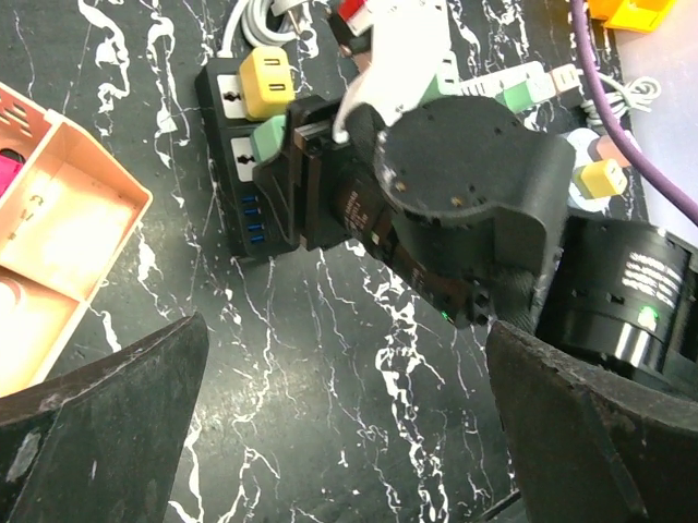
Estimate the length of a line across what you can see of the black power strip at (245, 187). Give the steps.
True size ~ 15.7 cm
Edge pixels: (208, 61), (266, 259)
Size in pixels = sqrt((266 - 208)**2 + (259 - 61)**2) = 206 px
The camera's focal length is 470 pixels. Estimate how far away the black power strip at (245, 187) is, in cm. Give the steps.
Depth = focal length * true size / size in pixels = 470 * 15.7 / 206 = 35.8 cm
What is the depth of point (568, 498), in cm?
9.2
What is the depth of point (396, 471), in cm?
46.0
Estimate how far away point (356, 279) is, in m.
0.449
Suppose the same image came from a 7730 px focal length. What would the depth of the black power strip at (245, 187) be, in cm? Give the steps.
Depth = focal length * true size / size in pixels = 7730 * 15.7 / 206 = 589.1 cm
